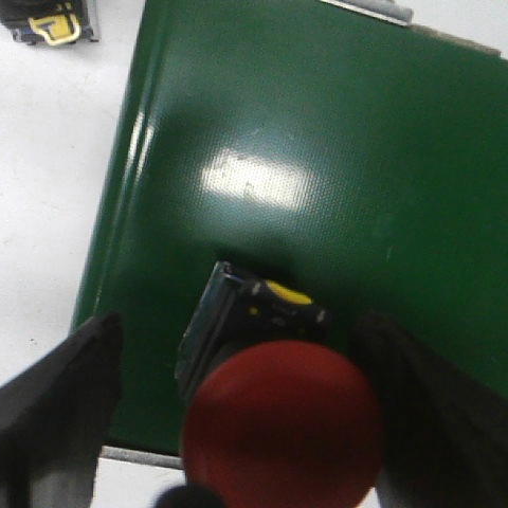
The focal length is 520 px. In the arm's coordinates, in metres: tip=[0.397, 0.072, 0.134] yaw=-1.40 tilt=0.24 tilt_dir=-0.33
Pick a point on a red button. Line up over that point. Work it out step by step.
Red button: pixel (283, 431)
Where the gripper would land: (236, 380)
Error right in the picture ≈ 0.005 m
Error up in the picture ≈ 0.000 m
Picture right, in the arm's axes = (cos(yaw), sin(yaw)) = (cos(-1.40), sin(-1.40)) = (0.170, -0.985)
Picture up, in the arm's axes = (-sin(yaw), cos(yaw)) = (0.985, 0.170)
Move = error right * picture right + error up * picture up = 0.005 * (0.170, -0.985) + 0.000 * (0.985, 0.170) = (0.001, -0.005) m
Target = tip + move = (0.397, 0.072) + (0.001, -0.005) = (0.398, 0.067) m
Distance to move = sqrt(0.001^2 + (-0.005)^2) = 0.005 m
Lined up before moving (within 0.02 m)? 0.005 < 0.02, so yes
